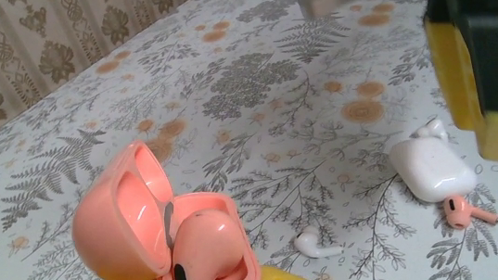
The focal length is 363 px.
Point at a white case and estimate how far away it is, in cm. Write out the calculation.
Pixel: (431, 166)
Edges: (406, 184), (455, 152)
Size in pixels = √((455 − 406)² + (184 − 152)²) = 59 px
True size ≈ 4.5 cm
Depth = focal length × true size / size in pixels = 363 × 4.5 / 59 = 27.7 cm
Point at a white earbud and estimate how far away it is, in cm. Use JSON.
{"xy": [310, 245], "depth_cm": 25.0}
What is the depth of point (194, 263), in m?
0.072
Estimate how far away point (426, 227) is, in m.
0.251
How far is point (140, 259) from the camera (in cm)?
6.4
